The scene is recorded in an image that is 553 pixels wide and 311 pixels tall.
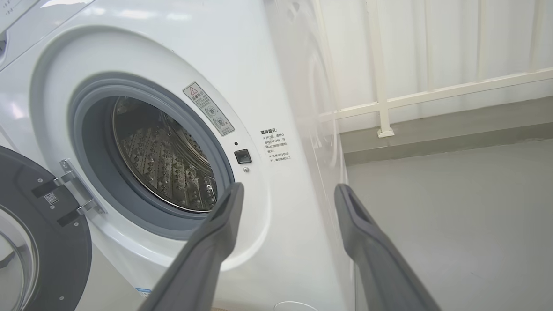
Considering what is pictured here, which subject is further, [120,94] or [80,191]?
[80,191]

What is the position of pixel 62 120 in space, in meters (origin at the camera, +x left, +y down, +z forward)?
(0.385, -0.063, 0.405)

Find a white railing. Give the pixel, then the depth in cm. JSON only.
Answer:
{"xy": [450, 92], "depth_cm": 91.1}

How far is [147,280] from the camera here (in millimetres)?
579

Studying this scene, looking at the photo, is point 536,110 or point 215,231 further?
point 536,110

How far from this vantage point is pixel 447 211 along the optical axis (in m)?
0.697

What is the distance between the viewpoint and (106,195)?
0.473 metres

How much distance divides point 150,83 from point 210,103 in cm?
9.1

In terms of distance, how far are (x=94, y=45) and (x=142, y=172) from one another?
12.50 inches

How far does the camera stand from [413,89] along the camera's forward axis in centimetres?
99.1

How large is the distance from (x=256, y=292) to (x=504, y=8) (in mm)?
1232

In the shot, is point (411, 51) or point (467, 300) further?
point (411, 51)

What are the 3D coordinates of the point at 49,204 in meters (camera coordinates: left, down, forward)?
(0.432, 0.093, 0.429)

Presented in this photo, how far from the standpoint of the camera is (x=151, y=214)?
0.501 metres

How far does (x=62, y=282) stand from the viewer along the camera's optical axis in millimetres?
445

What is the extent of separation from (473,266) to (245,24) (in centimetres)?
71.0

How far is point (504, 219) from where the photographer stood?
606 millimetres

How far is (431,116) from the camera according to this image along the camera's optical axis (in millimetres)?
1103
